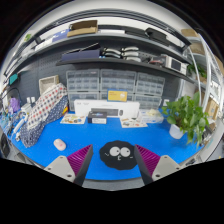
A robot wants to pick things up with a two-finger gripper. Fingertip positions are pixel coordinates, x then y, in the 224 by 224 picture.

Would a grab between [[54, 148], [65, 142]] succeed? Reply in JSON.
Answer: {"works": true}

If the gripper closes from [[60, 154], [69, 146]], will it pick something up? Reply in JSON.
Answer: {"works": false, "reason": "slips"}

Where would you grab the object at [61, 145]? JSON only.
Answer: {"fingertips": [[55, 148], [64, 142]]}

